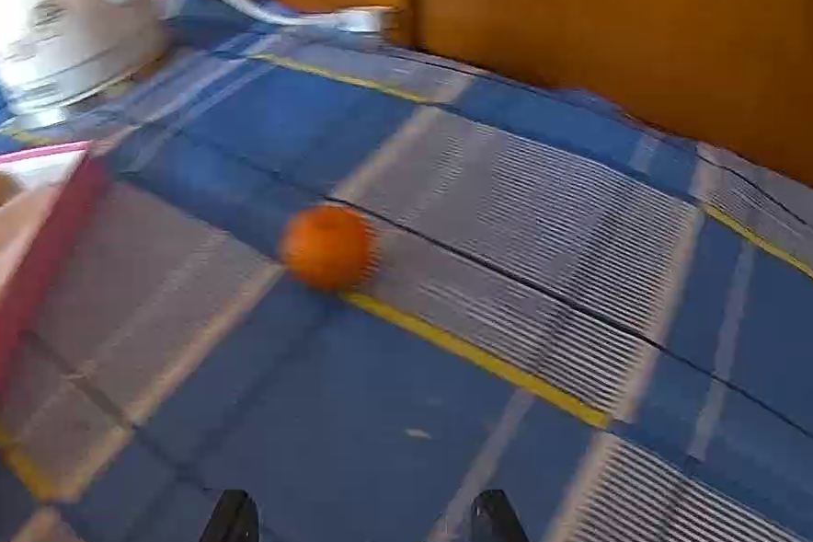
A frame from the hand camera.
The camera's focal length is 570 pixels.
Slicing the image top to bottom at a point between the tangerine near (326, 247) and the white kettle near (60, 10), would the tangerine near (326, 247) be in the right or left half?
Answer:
right
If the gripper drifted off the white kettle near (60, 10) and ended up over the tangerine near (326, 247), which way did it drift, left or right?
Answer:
right
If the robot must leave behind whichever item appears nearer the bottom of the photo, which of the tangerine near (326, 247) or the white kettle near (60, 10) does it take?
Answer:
the white kettle
